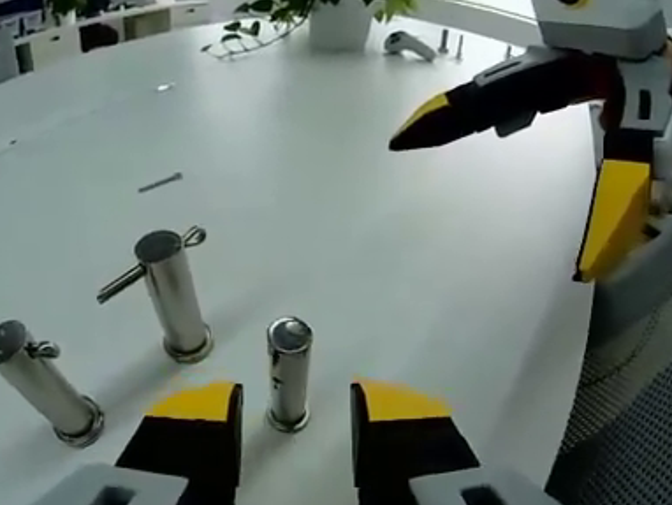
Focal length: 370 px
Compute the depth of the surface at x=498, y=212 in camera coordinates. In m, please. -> Approximately 0.290 m.
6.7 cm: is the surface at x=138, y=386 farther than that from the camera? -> yes
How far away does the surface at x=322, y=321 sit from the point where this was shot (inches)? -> Estimated at 7.6 in.
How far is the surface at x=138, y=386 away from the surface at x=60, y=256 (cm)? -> Roughly 12.3 cm.
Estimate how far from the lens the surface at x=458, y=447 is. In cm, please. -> About 7.9 cm.
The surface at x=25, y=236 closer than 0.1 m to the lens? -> no
